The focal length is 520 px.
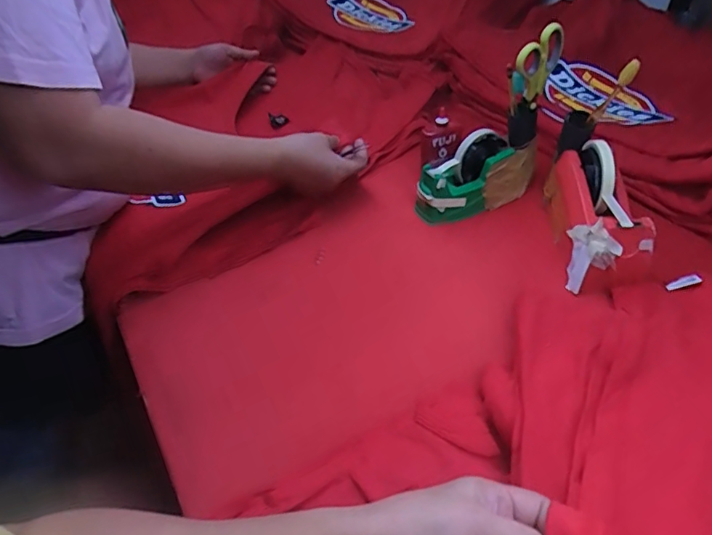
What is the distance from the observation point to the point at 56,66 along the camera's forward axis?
0.482m

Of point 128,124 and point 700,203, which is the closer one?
point 128,124

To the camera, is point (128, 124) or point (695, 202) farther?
point (695, 202)

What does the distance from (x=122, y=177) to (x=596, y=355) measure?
20.81 inches

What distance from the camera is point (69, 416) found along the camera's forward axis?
116.1 cm

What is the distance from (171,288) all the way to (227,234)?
100mm

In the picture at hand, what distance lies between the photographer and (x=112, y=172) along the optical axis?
574 mm

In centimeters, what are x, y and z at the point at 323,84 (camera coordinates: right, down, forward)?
(-6.9, -39.2, 111.2)

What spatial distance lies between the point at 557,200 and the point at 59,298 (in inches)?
26.28

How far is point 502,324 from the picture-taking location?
562mm

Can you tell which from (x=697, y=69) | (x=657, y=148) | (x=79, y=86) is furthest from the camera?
(x=697, y=69)

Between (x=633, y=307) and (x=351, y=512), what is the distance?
40.1cm

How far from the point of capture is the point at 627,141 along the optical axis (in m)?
0.764

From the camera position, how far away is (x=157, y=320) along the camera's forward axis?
2.052 feet

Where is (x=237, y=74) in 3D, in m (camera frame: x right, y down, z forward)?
(-0.223, -0.363, 0.975)

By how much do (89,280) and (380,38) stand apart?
79.1 centimetres

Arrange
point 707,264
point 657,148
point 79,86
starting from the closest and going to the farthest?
point 79,86 → point 707,264 → point 657,148

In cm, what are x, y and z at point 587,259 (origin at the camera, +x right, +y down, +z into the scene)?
(26.5, -0.9, 59.3)

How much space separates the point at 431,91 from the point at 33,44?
26.13 inches

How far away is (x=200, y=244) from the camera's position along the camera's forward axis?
2.221 ft

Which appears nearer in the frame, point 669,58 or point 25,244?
point 25,244

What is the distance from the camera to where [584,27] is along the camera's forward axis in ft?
3.255

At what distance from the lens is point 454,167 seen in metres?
0.723
